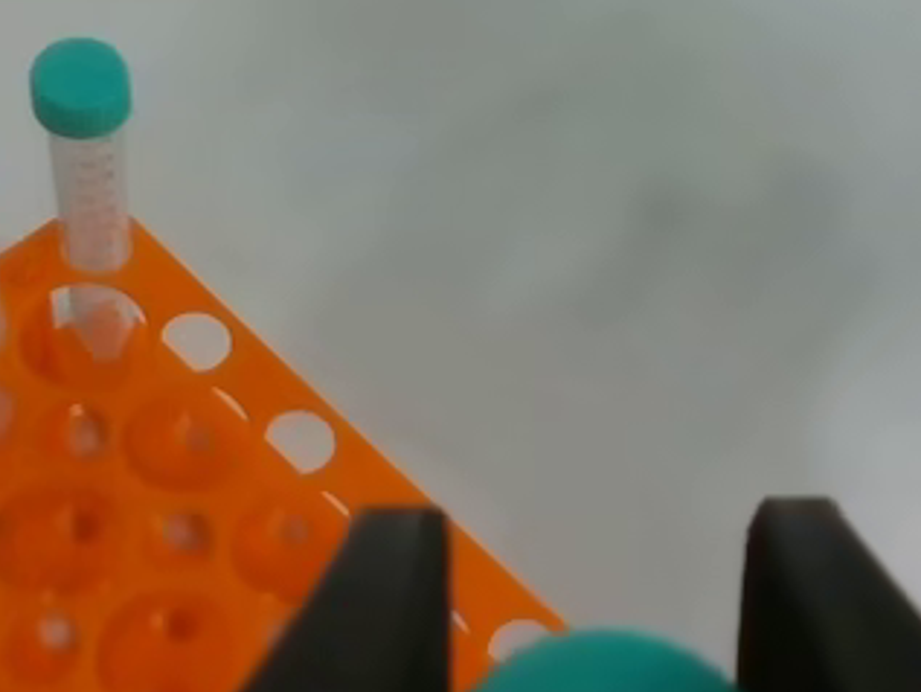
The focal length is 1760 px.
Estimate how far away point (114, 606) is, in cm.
38.0
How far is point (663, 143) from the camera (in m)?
0.512
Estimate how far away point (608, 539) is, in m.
0.435
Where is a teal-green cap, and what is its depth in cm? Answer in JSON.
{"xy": [79, 94], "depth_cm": 36.0}
